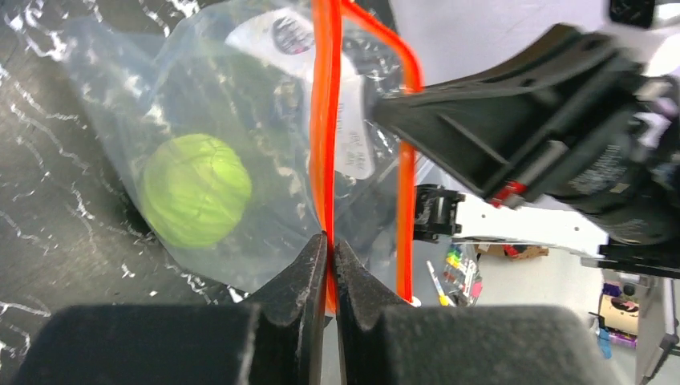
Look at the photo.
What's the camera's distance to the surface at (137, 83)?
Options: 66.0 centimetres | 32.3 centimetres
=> 32.3 centimetres
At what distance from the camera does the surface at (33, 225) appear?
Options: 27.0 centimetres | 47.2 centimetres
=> 27.0 centimetres
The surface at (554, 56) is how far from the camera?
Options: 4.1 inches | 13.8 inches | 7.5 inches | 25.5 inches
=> 7.5 inches
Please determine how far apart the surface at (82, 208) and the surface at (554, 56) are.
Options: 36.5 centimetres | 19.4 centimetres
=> 36.5 centimetres
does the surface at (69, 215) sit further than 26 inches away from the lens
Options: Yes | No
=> No
